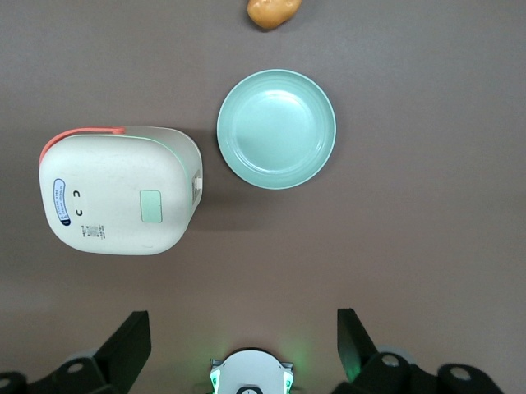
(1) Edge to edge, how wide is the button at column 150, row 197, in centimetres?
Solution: 2.6 centimetres.
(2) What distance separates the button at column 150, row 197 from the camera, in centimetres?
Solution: 39.9 centimetres.
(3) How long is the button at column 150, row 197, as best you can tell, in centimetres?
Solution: 4.2 centimetres.
